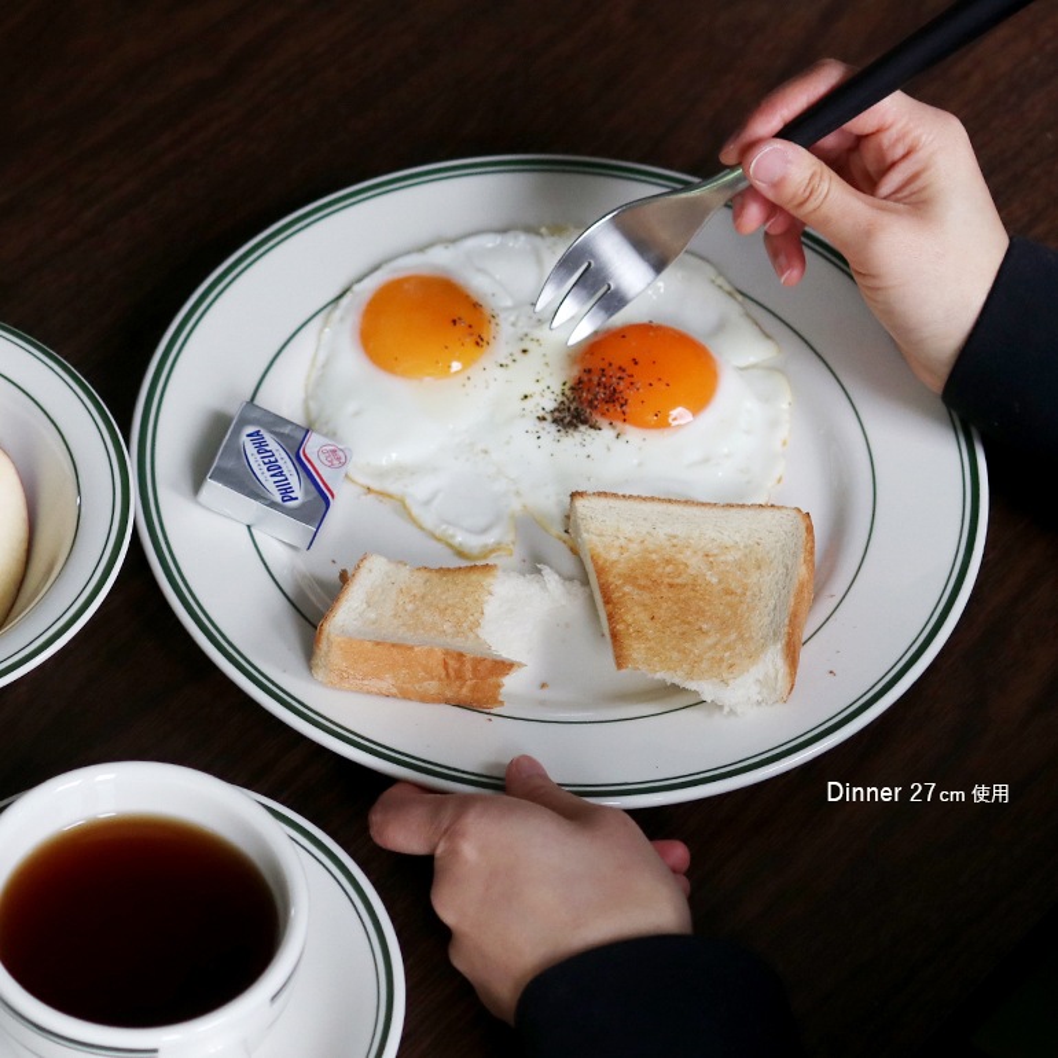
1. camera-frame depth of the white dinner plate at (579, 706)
Around 55.7 cm.
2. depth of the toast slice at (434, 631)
Around 56.0 cm.
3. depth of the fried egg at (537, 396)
Around 64.0 cm.
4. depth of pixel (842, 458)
Around 61.4 cm.
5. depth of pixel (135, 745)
Around 53.3 cm.
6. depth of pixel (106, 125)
Around 66.0 cm.
